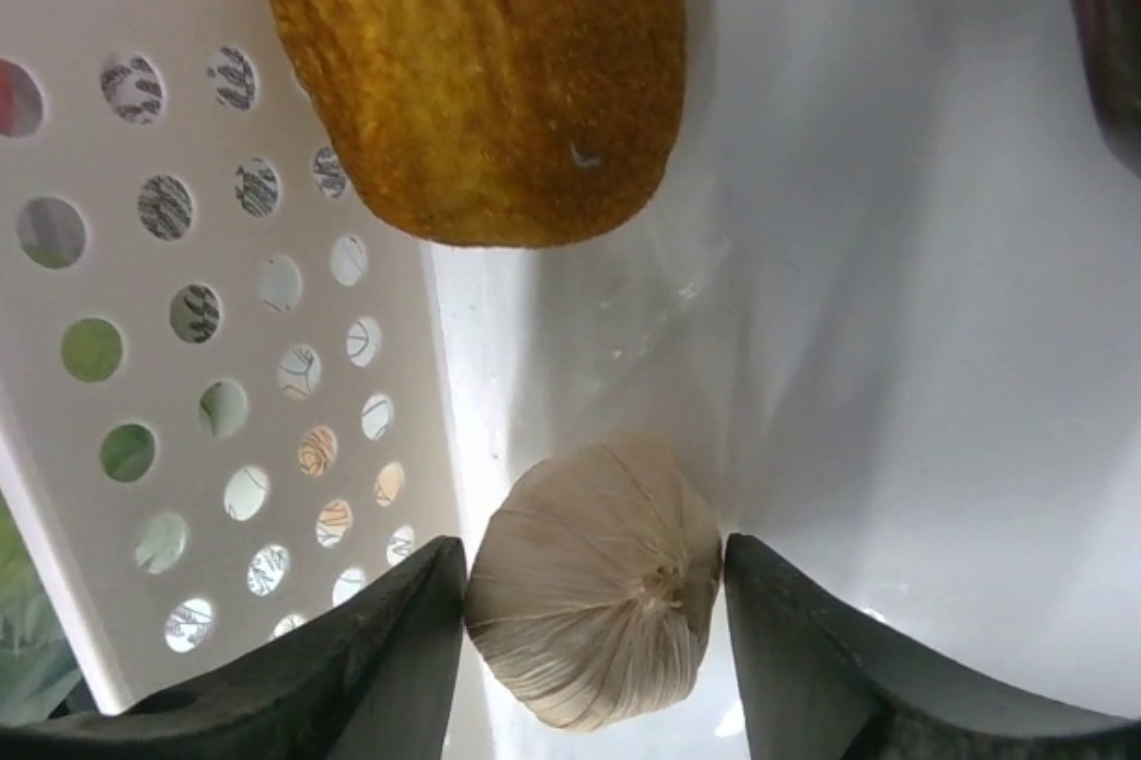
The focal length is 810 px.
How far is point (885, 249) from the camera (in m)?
0.121
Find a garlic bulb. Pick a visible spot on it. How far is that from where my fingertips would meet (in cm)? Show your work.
Where the fingertips would meet: pixel (594, 554), depth: about 14.9 cm
Garlic bulb: pixel (599, 558), depth: about 13.1 cm
Forward = object depth - fingertip depth = 13.1 - 14.9 = -1.8 cm
Right of the fingertips: about 0.1 cm
Down from the fingertips: about -0.1 cm
Distance = sqrt(forward^2 + right^2 + down^2) = sqrt((-1.8)^2 + 0.1^2 + (-0.1)^2) = 1.8 cm
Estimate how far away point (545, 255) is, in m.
0.145
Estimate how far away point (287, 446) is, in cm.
13.4
